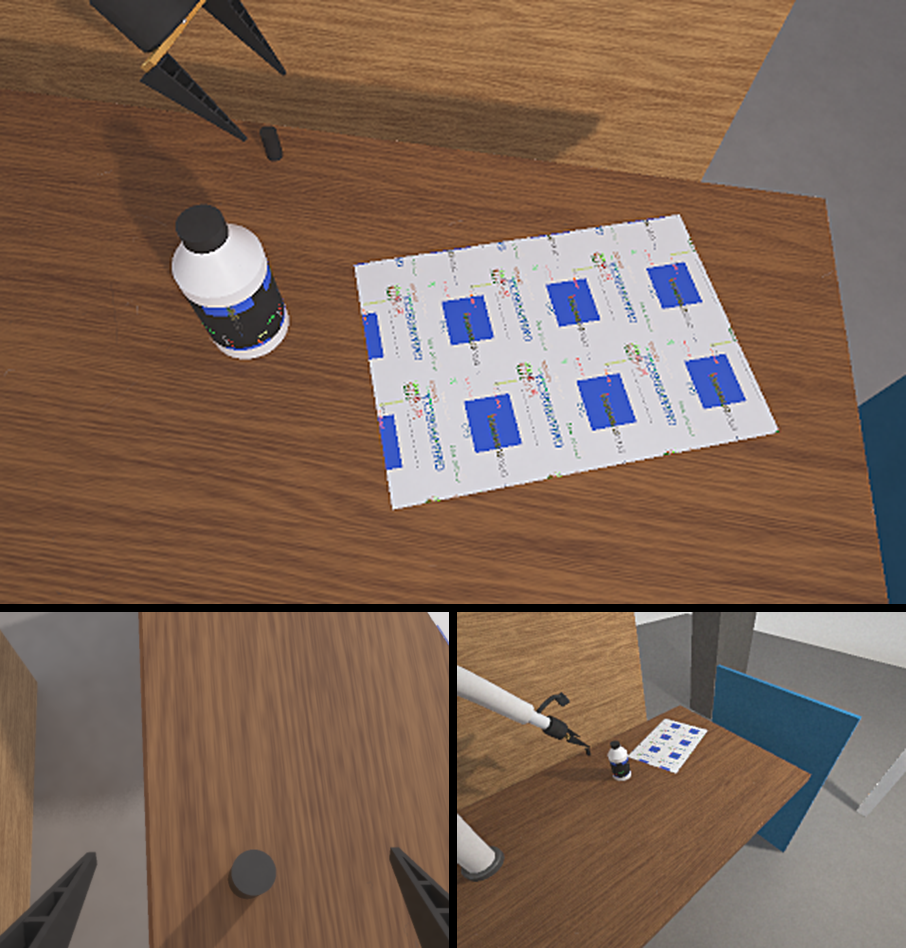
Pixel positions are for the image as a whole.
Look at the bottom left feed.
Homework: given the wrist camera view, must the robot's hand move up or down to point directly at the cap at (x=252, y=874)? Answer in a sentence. Judging by the wrist camera, the tool tip reaches alignment with the cap at (x=252, y=874) by moving down.
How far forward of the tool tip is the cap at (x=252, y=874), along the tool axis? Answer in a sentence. The along-axis distance from the fingertips to the cap at (x=252, y=874) works out to 19 mm.
